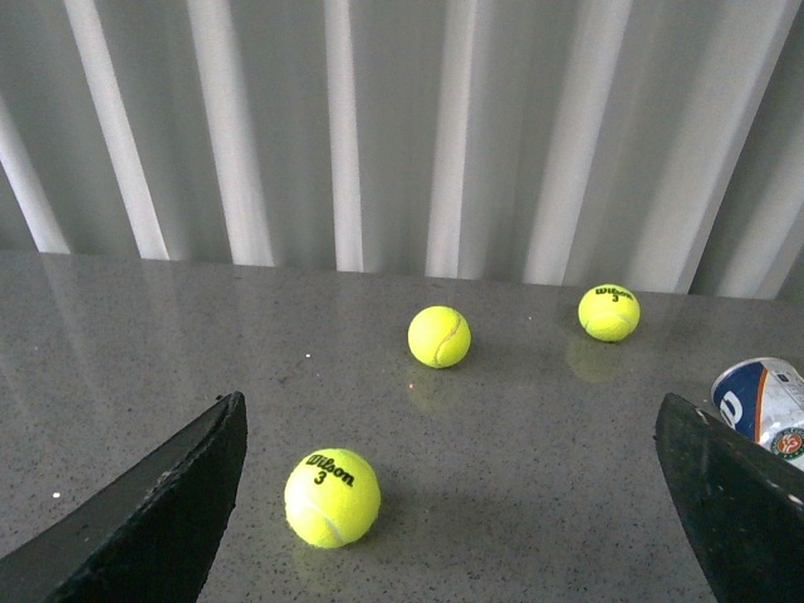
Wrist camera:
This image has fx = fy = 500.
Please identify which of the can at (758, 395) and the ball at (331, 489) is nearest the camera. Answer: ball
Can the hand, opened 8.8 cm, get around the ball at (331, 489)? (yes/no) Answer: Yes.
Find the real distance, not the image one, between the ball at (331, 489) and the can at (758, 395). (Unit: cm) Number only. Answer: 34.9
